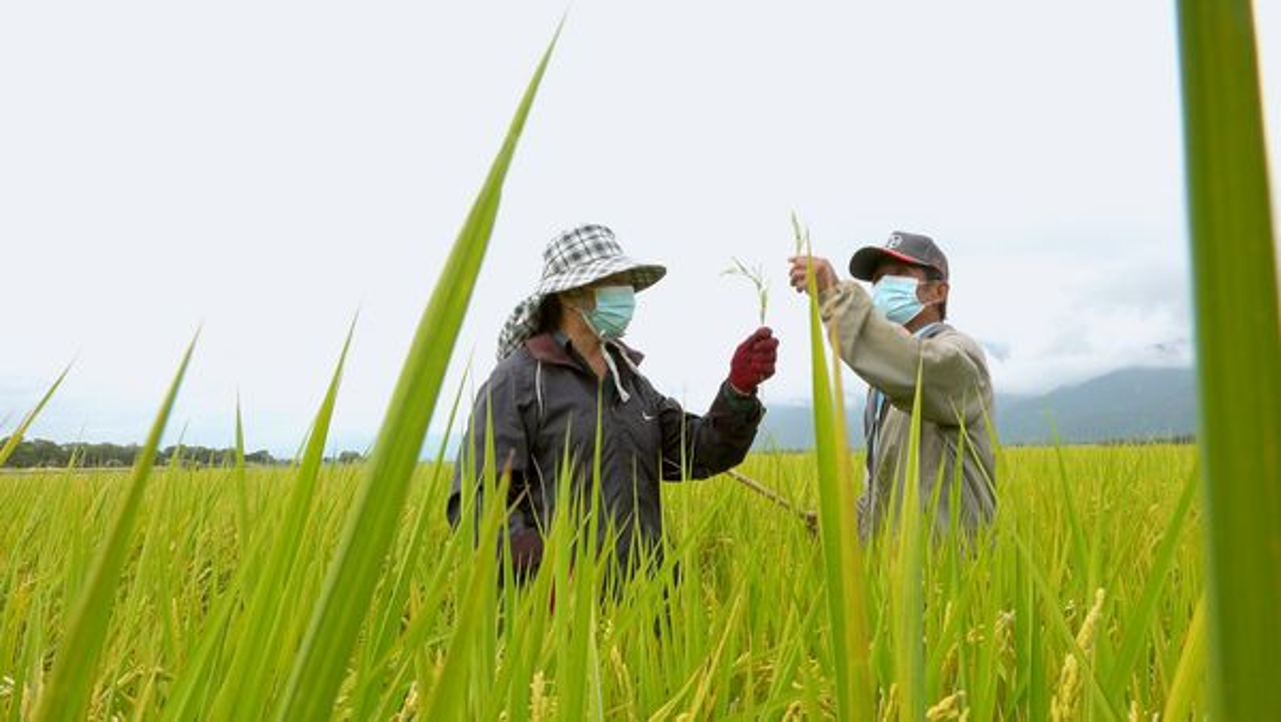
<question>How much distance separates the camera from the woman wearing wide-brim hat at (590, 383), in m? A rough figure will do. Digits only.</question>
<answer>3.59</answer>
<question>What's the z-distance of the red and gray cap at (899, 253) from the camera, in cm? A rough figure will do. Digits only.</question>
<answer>369</answer>
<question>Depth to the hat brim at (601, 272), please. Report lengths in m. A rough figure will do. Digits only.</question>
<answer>3.38</answer>
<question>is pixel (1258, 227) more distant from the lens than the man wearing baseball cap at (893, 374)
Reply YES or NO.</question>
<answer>NO</answer>
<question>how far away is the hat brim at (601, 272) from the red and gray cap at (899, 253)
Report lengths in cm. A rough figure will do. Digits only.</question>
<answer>82</answer>
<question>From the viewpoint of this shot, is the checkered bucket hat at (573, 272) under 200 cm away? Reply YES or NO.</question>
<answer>NO</answer>
